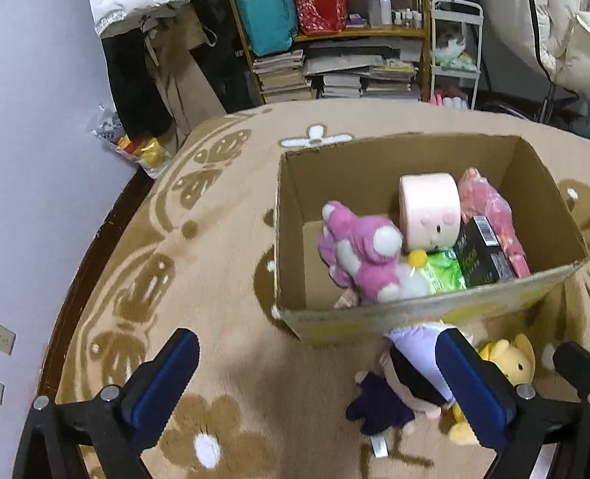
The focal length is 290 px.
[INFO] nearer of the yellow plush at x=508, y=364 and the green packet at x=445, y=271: The yellow plush.
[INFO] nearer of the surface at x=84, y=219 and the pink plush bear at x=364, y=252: The pink plush bear at x=364, y=252.
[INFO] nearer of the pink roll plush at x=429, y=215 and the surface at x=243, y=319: The pink roll plush at x=429, y=215.
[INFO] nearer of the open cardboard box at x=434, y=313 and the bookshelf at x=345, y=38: The open cardboard box.
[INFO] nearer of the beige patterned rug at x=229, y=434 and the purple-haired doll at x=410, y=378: The purple-haired doll.
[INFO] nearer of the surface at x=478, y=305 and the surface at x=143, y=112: The surface at x=478, y=305.
